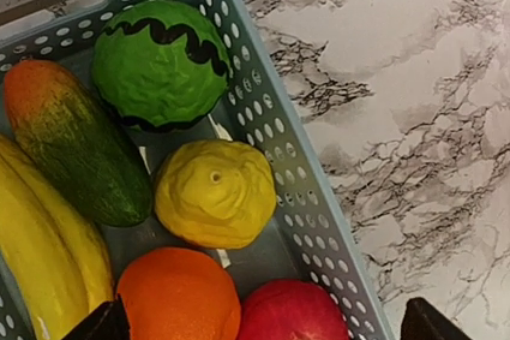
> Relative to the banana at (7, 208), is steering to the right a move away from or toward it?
away from
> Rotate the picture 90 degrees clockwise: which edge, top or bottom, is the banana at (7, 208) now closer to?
top
